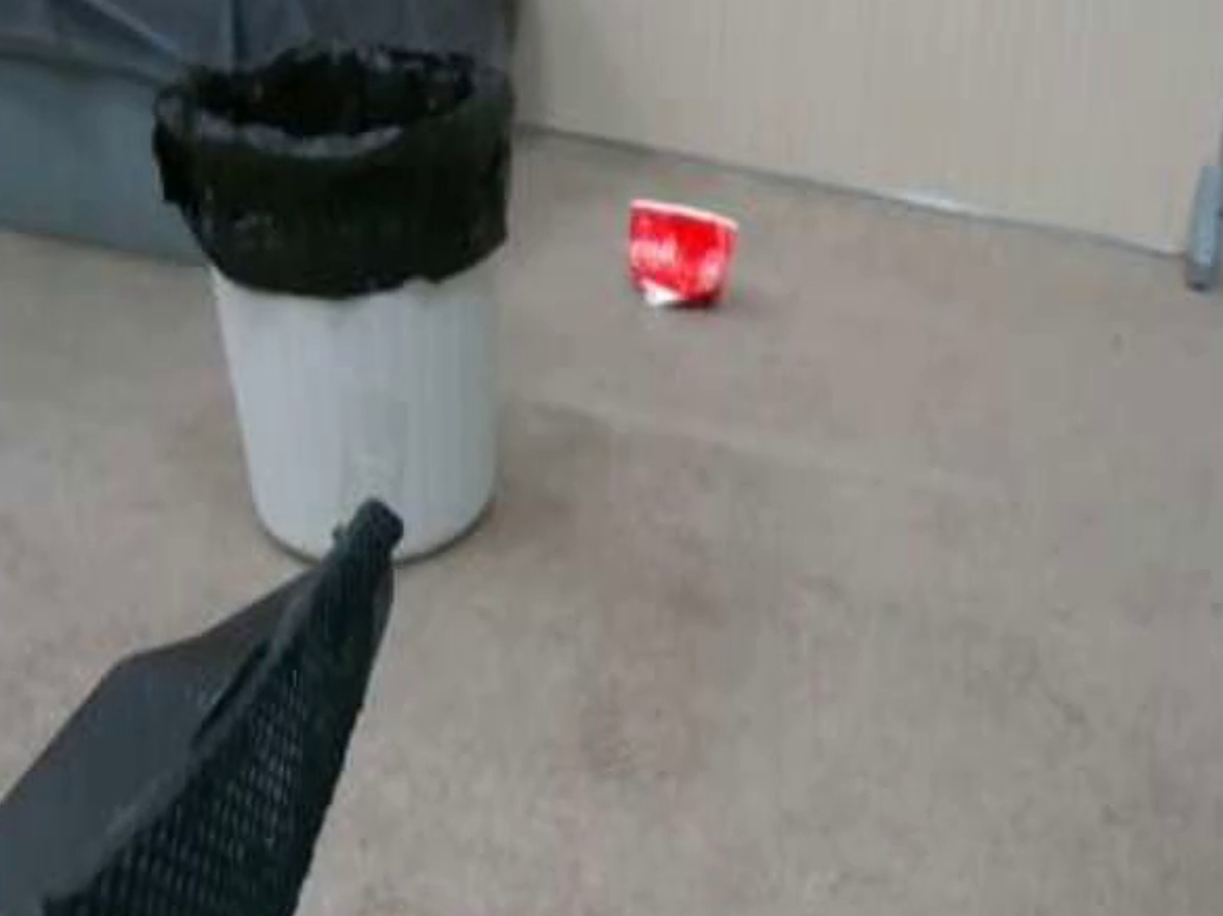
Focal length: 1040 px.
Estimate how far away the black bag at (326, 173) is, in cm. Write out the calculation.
True span ≈ 23.3 cm
Edges: (160, 173), (507, 173)
Span in the image = 507 − 160 = 347 px
Depth = focal length × true span ÷ span in the image = 1040 × 23.3 ÷ 347 = 69.8 cm
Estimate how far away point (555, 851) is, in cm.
60.8
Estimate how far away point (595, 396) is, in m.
1.07
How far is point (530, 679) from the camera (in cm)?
72.3
